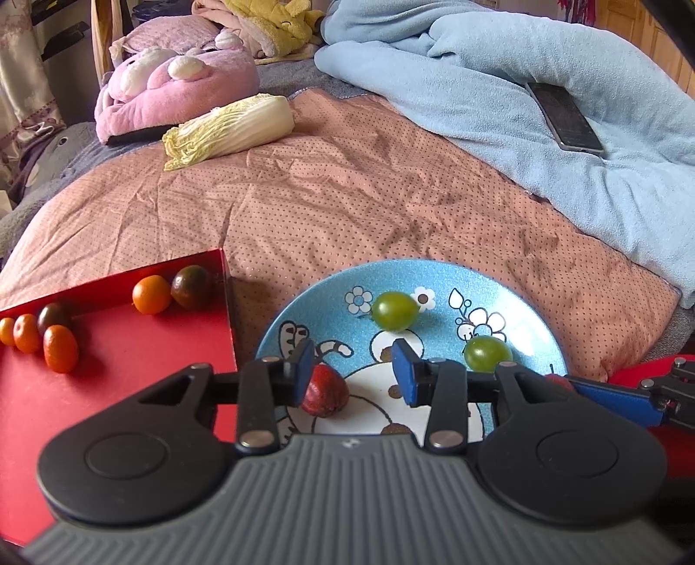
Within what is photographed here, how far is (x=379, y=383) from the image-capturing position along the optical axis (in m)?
0.21

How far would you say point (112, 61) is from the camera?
0.79 m

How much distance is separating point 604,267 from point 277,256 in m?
0.34

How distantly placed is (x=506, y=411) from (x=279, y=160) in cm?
40.5

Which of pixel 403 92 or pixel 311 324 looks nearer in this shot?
pixel 311 324

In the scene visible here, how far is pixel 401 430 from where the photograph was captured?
0.598ft

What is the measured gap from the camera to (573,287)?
24.9 centimetres

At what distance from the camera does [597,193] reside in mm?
290

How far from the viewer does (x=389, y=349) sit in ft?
0.76

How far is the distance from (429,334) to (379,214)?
5.61 inches

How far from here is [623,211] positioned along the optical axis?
10.58 inches

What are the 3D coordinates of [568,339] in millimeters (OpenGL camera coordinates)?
(182, -61, -224)

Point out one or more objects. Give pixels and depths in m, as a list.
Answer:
- blue cartoon plate (513, 299): 0.222 m
- light blue blanket (521, 87): 0.393 m
- wrinkled red fruit (325, 390): 0.179 m
- napa cabbage (230, 130): 0.410 m
- pink plush (173, 87): 0.444 m
- phone (564, 117): 0.360 m

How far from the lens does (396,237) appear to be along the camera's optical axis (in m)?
0.30

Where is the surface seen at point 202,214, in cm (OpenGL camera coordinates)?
(-17.3, 6.2, -34.1)

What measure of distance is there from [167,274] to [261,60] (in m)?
1.04

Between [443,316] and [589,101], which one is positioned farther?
[589,101]

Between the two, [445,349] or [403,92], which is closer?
[445,349]
